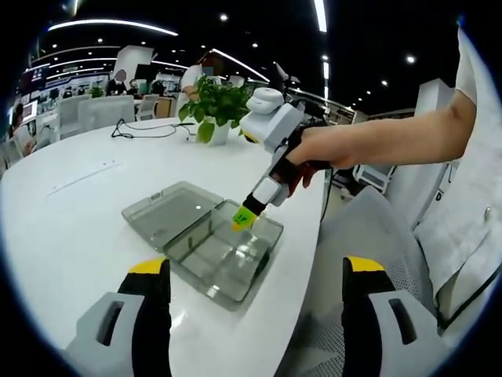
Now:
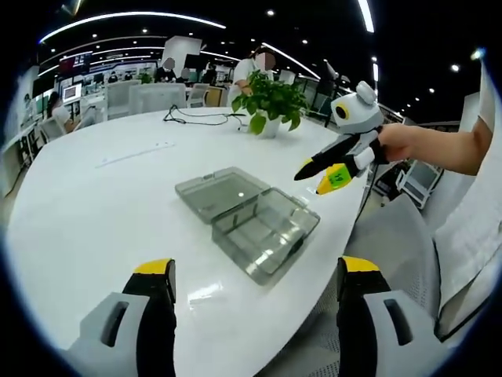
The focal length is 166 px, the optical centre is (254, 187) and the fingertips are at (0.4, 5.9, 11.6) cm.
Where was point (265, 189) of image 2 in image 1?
[218, 203]
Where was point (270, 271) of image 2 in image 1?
[239, 298]
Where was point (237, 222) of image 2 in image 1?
[193, 244]
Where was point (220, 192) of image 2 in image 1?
[170, 211]
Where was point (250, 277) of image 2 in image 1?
[218, 305]
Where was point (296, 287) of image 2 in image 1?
[271, 306]
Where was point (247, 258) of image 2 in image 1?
[208, 285]
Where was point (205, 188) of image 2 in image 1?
[155, 209]
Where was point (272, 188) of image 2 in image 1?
[225, 200]
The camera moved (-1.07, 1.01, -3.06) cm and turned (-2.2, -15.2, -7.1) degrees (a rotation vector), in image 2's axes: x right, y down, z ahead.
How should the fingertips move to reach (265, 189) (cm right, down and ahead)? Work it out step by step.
In image 1: (218, 203)
Lens distortion: small
Without the rotation = (218, 203) rotated by (2.2, 15.2, 7.1) degrees = (261, 195)
Shift in y = 195 − 189 = 6 px, too small to triangulate
Depth ≈ 34.7 cm
Right of the camera = (x − centre x) × depth / focal length = (265 − 254) × 34.7 / 166 = 2.3 cm
Down from the camera = (y − centre y) × depth / focal length = (189 − 187) × 34.7 / 166 = 0.4 cm
Offset = (right, down, depth) − fingertips = (2.3, 0.4, 34.7) − (0.4, 5.9, 11.6) = (1.9, -5.5, 23.1) cm
If I closed now, would that point be between the fingertips? no
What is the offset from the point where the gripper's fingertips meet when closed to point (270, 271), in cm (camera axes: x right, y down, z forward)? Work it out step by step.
In image 1: (239, 298)
Lens distortion: too large to triangulate
Depth ≈ 18.2 cm
Right of the camera ≈ 1.9 cm
Down from the camera ≈ 10.2 cm
Offset = (right, down, depth) − fingertips = (1.9, 10.2, 18.2) − (0.4, 5.9, 11.6) = (1.5, 4.3, 6.6) cm
If I closed now, would that point be between the fingertips? no
